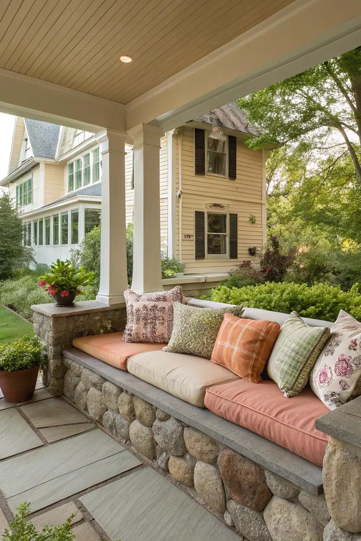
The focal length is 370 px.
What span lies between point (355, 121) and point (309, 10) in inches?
241

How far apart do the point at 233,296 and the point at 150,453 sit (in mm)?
2272

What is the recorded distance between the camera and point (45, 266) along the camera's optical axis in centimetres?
1063

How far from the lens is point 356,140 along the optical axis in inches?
344

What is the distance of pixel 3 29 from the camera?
266cm

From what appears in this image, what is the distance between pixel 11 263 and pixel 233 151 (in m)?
6.44

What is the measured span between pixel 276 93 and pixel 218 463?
7854 millimetres

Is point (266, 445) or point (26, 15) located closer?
point (266, 445)

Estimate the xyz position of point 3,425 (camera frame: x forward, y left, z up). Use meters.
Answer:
(2.87, 1.36, -1.20)

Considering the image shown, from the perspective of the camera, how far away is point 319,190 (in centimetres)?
971

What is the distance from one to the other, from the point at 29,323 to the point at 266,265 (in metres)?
4.16

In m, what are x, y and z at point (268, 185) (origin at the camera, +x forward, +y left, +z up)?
(15.43, -3.71, 3.56)

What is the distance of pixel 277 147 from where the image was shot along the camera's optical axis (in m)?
9.36

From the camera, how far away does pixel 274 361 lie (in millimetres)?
2161

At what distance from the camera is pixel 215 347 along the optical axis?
2.55m

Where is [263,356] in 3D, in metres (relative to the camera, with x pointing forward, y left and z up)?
(2.26, -0.51, -0.52)

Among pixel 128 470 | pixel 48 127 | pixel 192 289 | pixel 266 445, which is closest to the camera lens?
pixel 266 445

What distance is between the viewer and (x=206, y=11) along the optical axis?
8.09 ft

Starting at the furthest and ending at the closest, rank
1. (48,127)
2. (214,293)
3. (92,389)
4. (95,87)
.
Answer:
(48,127) > (214,293) > (95,87) > (92,389)

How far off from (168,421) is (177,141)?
22.1ft

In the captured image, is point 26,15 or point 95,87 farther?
point 95,87

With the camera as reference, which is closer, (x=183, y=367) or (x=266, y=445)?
(x=266, y=445)

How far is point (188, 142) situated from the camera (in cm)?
806
